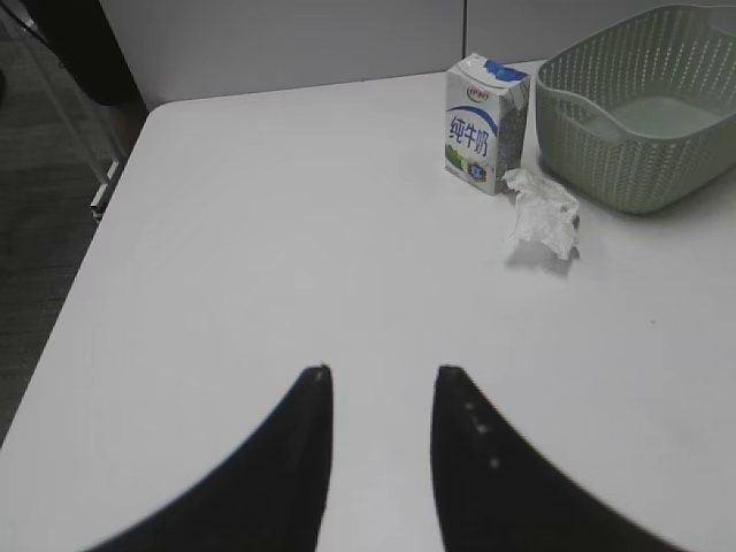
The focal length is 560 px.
The point at (x=116, y=438) appears at a camera distance of 393 mm.
The z-distance from the camera to the basket at (x=644, y=104) is 600 mm.
The range from the camera to the point at (x=683, y=372) is 391 mm.
The point at (x=642, y=175) and the point at (x=622, y=64) differ in depth, and the closer of them is the point at (x=642, y=175).
